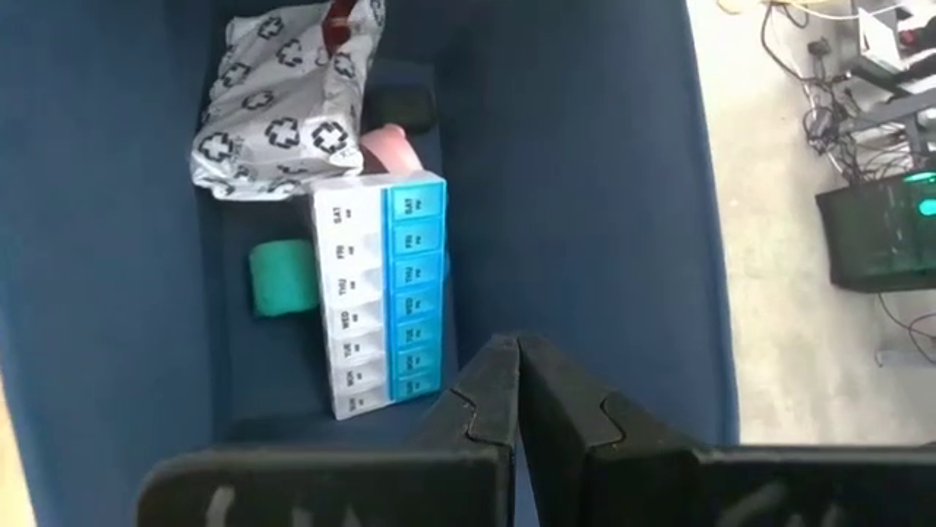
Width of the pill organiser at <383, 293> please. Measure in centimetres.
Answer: The width across the pill organiser at <383, 293> works out to 9.1 cm.
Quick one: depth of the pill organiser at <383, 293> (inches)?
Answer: Seen from the camera, the pill organiser at <383, 293> lies at a depth of 13.3 in.
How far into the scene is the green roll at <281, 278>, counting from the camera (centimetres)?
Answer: Relative to the camera, the green roll at <281, 278> sits at a depth of 34.5 cm.
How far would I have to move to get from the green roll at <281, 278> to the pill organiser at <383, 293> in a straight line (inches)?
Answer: Measured in 3D, the distance from the green roll at <281, 278> to the pill organiser at <383, 293> is 3.0 in.
